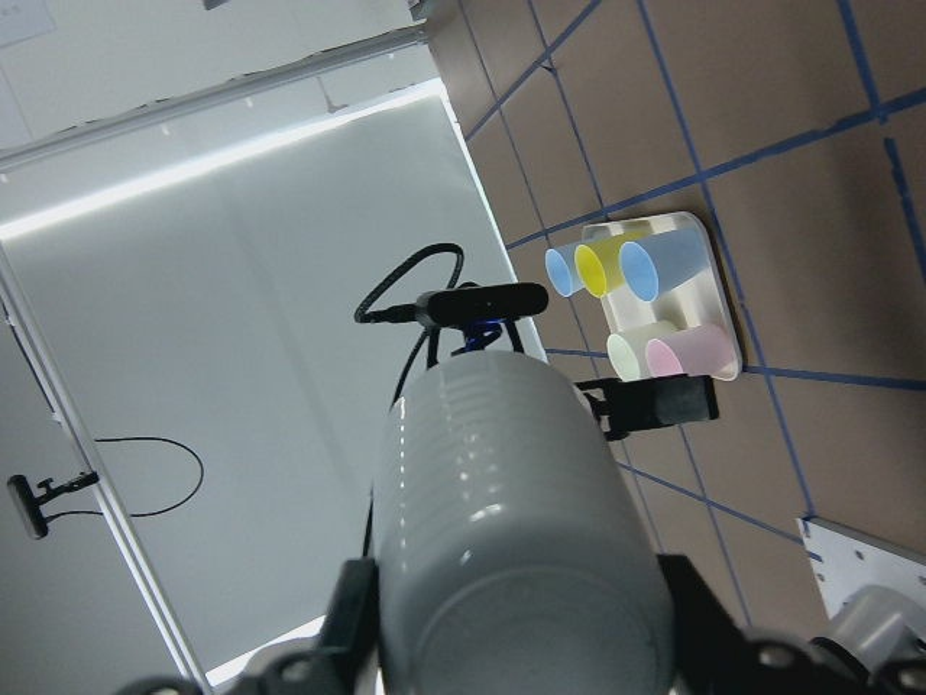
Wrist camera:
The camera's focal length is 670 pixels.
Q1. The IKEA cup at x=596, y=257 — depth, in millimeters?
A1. 890 mm.

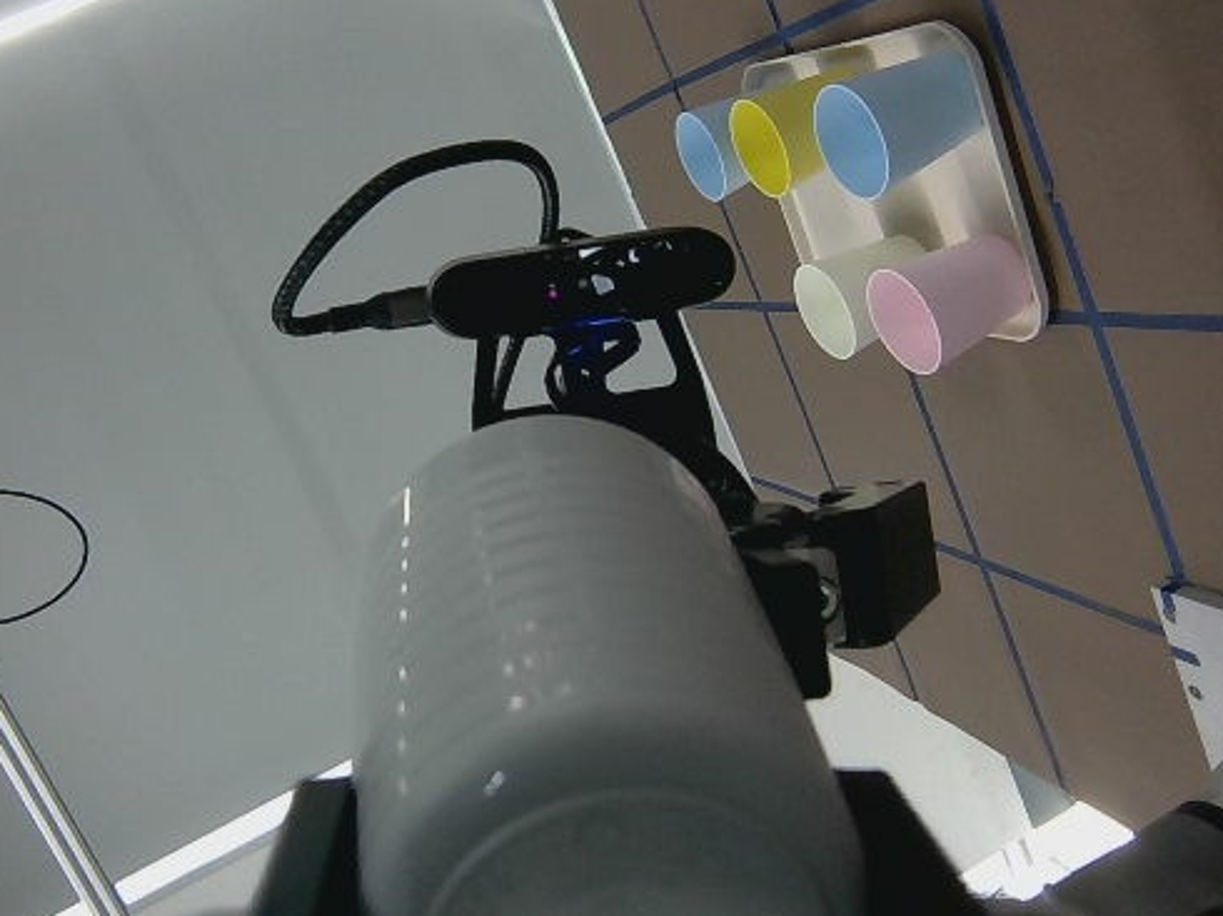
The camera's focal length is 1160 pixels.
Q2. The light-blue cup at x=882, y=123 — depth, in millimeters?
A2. 693 mm.

